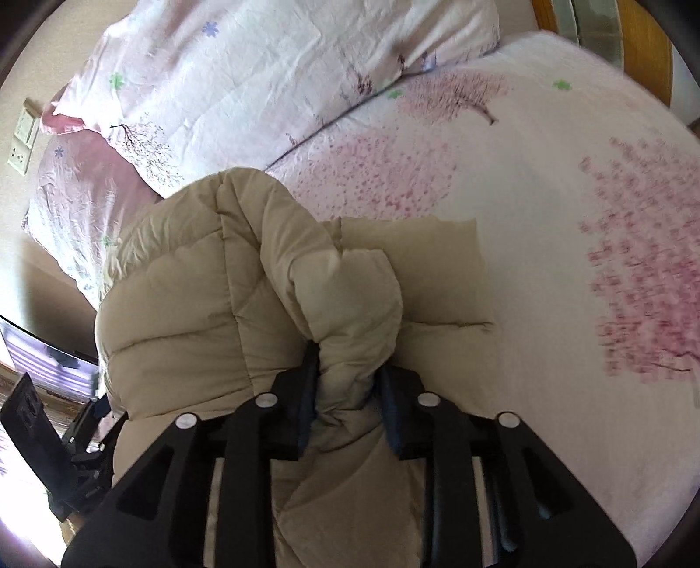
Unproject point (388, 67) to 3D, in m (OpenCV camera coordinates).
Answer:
(0.044, -0.234, 0.213)

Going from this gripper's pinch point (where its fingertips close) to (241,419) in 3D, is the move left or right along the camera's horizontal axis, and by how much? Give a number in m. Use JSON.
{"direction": "left", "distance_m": 0.032}

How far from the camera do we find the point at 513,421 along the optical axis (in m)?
0.06

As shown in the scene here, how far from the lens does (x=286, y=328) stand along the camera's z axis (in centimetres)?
12.4

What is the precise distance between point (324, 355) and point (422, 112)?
0.783 ft

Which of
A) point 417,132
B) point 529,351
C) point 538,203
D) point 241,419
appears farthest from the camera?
point 417,132

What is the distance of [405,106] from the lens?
0.23 meters

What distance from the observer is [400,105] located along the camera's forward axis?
23.5 centimetres

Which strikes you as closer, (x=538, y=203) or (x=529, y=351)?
(x=529, y=351)

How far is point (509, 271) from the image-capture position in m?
0.13

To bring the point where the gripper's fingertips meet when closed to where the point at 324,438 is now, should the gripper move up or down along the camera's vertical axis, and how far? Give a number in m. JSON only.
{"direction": "down", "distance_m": 0.025}

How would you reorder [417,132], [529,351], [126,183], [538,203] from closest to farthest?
1. [529,351]
2. [538,203]
3. [417,132]
4. [126,183]

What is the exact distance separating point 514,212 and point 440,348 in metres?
0.10

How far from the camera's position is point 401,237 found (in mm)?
113

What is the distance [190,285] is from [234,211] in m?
0.04

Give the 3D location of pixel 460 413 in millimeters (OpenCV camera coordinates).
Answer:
(35, 38, 71)

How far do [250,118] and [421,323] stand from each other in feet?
0.87

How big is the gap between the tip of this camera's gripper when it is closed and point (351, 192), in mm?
140

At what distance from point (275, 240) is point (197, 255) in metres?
0.05

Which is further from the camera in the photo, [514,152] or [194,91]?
[194,91]

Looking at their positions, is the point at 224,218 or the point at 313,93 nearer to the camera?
the point at 224,218

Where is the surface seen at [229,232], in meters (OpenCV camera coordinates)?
(-0.059, -0.028, 0.125)

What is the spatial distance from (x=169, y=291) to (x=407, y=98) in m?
0.28

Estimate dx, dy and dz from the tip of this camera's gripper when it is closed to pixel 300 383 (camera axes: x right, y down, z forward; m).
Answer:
(-0.017, -0.004, -0.042)

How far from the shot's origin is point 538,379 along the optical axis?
0.323 feet

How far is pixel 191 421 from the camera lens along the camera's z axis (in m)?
0.07

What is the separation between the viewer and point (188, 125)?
0.23 m
